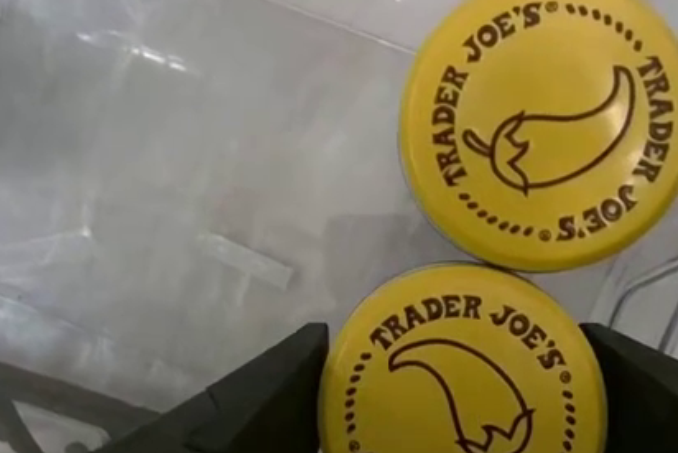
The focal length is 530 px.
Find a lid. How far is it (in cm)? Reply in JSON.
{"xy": [464, 401], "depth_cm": 8.3}
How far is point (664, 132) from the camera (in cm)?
8.4
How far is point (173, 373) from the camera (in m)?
0.219
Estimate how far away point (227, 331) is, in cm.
21.5
